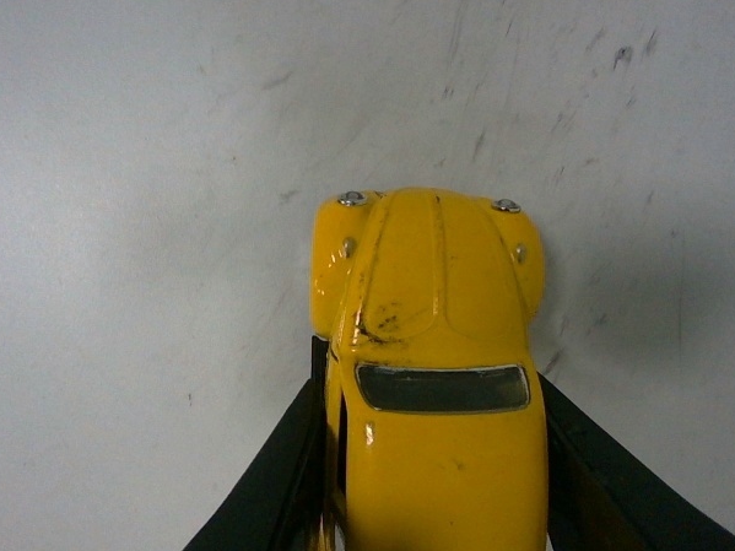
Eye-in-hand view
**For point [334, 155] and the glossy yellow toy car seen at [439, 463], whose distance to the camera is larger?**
Point [334, 155] is farther.

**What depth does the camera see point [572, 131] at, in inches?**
4.4 in from the camera.

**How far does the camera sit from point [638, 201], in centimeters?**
11.4 cm or so.

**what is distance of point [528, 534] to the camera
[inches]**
I'd say 2.9 in.

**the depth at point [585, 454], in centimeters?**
About 7.5 cm from the camera.

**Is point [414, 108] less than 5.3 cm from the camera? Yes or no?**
no

